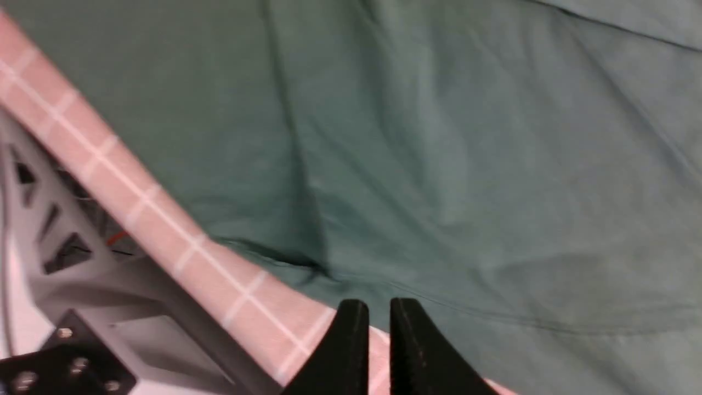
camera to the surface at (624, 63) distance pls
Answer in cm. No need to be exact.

29 cm

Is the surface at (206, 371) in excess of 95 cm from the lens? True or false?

False

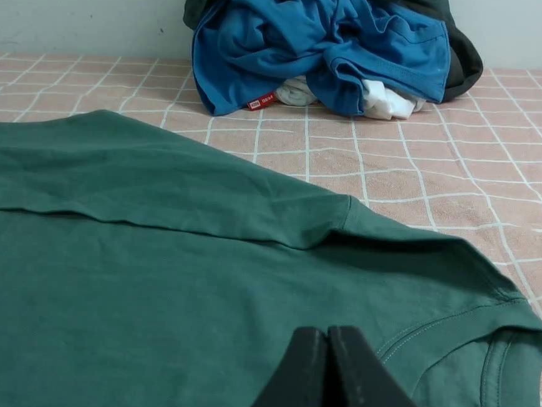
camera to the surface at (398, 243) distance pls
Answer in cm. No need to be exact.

39 cm

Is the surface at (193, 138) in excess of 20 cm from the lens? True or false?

True

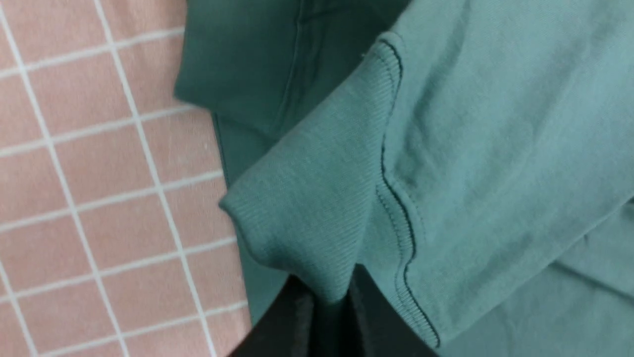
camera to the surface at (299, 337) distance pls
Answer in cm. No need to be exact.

8 cm

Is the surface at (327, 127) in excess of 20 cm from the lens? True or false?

False

